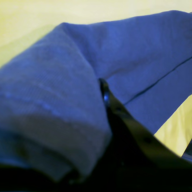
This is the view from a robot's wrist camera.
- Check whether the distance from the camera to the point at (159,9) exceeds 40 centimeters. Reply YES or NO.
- NO
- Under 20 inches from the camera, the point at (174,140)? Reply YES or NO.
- YES
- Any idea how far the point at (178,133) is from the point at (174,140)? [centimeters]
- 1.9 centimeters
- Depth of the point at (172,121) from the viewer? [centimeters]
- 25.9 centimeters
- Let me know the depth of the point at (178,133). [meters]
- 0.278 meters
